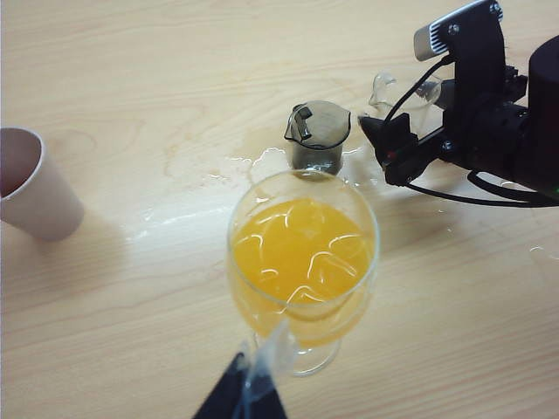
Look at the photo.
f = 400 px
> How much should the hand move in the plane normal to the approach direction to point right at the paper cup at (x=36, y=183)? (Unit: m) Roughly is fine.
left 0.19 meters, then down 0.06 meters
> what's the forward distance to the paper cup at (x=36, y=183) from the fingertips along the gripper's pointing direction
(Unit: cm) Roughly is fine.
22 centimeters
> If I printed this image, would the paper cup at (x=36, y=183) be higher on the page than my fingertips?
yes
